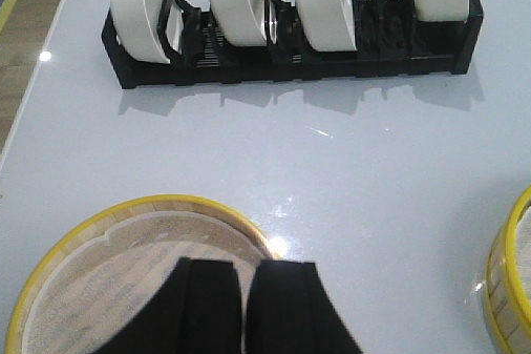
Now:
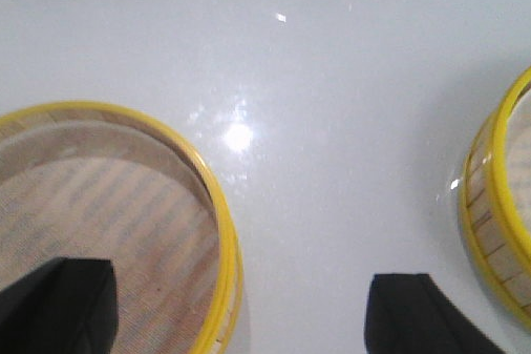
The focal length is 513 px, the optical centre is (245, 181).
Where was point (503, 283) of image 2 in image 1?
out of view
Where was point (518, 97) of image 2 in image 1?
[526, 206]
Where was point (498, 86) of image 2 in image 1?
[513, 197]
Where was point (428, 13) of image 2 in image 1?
[453, 136]
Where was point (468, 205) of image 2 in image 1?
[490, 294]
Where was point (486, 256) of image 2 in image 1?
[506, 339]
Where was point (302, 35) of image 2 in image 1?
[349, 150]
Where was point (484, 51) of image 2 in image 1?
[500, 169]
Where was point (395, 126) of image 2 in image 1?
[427, 226]
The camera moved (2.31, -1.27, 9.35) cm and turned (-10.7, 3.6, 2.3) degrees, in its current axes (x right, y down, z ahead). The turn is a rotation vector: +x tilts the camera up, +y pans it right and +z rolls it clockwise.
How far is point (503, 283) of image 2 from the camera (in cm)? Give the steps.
Match in image 1: out of view, so can't triangulate
Depth by eye: about 32.1 cm
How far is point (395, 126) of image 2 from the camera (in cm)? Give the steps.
Match in image 1: (427, 226)
Lens distortion: small
Corrected for the turn = (427, 226) rotated by (10.7, -3.6, -2.3) degrees = (391, 123)
Parallax in x = 391 - 395 = -4 px, too small to triangulate
Depth by eye: about 39.2 cm
